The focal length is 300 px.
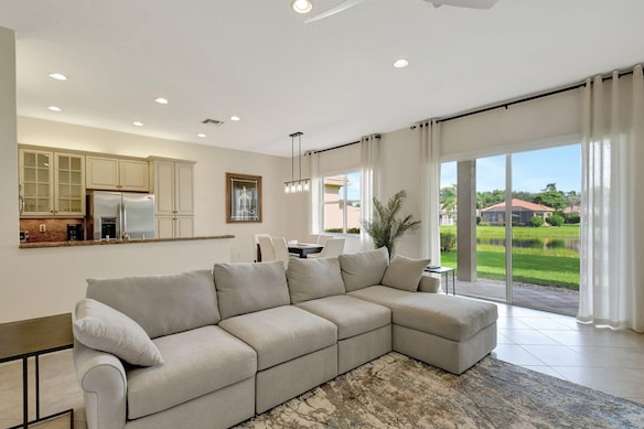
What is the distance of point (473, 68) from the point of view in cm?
335

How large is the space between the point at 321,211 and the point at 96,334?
6336 millimetres

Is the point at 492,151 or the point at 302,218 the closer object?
the point at 492,151

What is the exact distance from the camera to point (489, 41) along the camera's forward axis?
9.26ft

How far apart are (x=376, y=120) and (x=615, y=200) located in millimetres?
3362

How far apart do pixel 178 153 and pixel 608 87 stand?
23.1 feet

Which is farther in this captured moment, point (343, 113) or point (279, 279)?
point (343, 113)

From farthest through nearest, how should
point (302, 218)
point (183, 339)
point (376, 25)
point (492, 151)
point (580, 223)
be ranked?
point (302, 218), point (492, 151), point (580, 223), point (376, 25), point (183, 339)

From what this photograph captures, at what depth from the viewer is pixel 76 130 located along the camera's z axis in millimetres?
5242

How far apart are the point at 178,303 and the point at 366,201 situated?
4.62 meters

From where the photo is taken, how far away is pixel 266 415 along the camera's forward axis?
1.99 metres

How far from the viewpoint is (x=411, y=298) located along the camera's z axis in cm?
306

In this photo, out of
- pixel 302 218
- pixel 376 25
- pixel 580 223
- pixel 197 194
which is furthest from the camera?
pixel 302 218

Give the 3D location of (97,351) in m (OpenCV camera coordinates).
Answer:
(-1.16, 0.71, 1.54)

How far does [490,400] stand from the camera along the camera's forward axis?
7.01ft

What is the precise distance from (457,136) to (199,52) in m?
4.00

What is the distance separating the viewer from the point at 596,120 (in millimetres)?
3582

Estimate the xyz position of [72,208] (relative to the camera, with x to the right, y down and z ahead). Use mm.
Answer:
(-4231, -92, 5041)

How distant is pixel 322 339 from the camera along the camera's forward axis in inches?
91.3

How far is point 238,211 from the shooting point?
732cm

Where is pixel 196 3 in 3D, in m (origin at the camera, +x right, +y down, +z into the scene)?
(-0.95, -1.60, 2.28)

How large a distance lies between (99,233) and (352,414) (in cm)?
508
